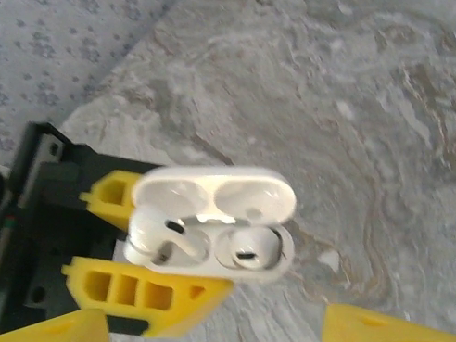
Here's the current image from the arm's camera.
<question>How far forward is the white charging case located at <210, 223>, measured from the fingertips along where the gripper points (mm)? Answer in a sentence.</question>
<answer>The axial distance from the jaws to the white charging case located at <210, 223> is 49 millimeters.</answer>
